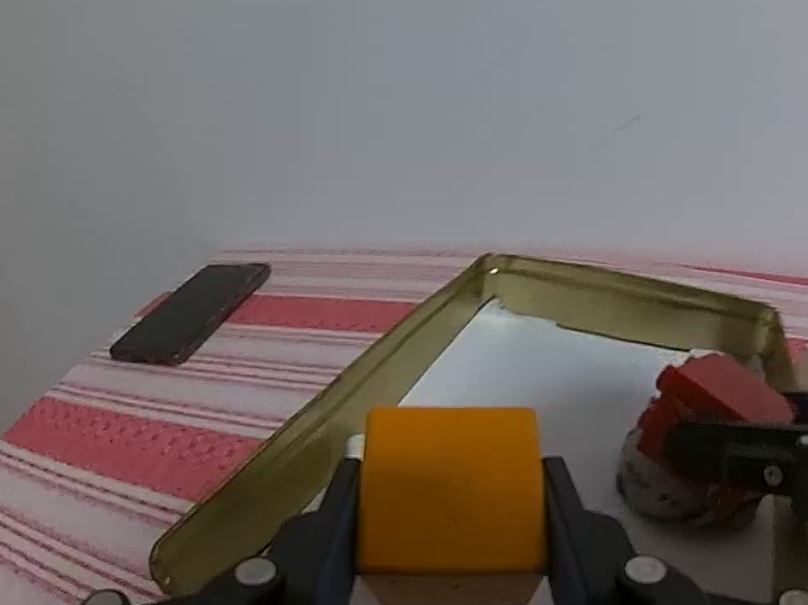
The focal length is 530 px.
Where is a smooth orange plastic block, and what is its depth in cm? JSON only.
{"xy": [453, 482], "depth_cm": 9.8}
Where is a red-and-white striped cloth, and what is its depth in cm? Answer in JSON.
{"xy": [68, 502], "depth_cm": 20.3}
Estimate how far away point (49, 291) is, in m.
0.886
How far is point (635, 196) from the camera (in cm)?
48.7
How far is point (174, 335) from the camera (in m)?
0.337
